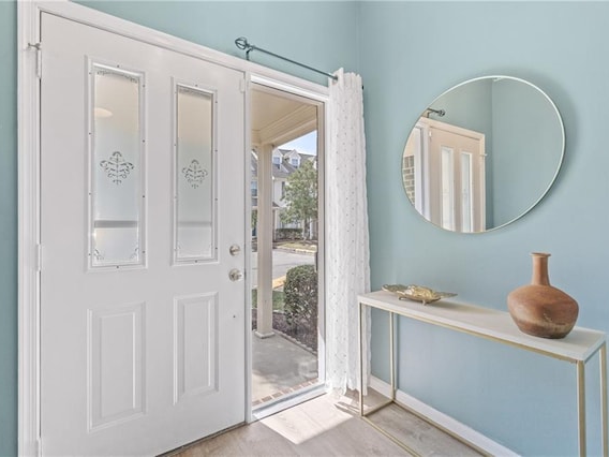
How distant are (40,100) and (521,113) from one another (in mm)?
2133

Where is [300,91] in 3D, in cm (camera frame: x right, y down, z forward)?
(-3, -91, 210)

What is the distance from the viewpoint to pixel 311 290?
259cm

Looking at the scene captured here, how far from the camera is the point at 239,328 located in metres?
1.81

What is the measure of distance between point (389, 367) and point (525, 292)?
1.21 metres

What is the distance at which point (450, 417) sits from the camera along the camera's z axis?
71.6 inches

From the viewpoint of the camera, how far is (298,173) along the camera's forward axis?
2.56 meters

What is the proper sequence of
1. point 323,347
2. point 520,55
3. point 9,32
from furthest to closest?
1. point 323,347
2. point 520,55
3. point 9,32

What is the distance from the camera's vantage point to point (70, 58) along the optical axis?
1327mm

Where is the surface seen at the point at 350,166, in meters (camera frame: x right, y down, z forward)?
(0.30, -0.41, 2.12)

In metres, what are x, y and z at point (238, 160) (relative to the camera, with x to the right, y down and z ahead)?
(-0.38, -0.39, 1.79)

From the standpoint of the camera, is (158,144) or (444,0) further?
(444,0)

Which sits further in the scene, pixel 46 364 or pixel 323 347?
pixel 323 347

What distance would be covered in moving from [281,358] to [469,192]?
1.86 meters

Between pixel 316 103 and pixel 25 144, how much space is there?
5.52 feet

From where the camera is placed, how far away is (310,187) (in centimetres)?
248

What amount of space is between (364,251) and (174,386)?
1399 mm

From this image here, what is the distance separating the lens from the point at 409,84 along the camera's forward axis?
6.61ft

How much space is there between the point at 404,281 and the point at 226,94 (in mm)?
1583

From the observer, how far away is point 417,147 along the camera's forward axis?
76.8 inches

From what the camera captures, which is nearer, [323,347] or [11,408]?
[11,408]

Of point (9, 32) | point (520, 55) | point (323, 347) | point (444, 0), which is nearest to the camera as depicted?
point (9, 32)

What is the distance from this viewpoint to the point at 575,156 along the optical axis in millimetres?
1362
